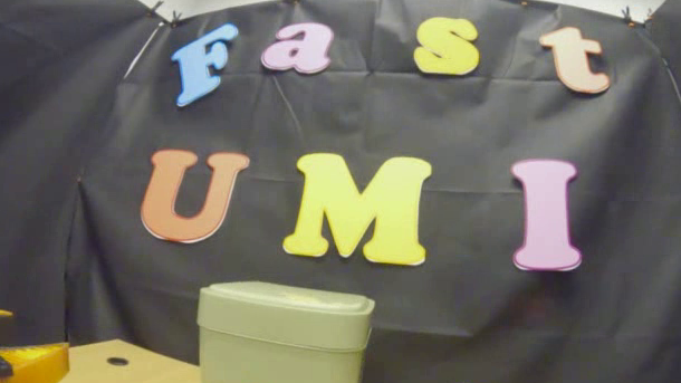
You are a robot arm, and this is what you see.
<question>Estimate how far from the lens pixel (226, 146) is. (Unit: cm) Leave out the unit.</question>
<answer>100.0</answer>
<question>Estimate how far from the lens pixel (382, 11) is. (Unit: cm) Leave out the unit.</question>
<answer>103.0</answer>
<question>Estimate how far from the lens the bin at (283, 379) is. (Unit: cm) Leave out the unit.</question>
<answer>32.7</answer>
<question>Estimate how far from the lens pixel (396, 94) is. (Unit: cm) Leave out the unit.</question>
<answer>95.4</answer>
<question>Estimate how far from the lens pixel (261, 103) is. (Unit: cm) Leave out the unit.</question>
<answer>102.9</answer>
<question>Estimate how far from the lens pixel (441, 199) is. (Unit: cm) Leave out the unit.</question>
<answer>83.6</answer>
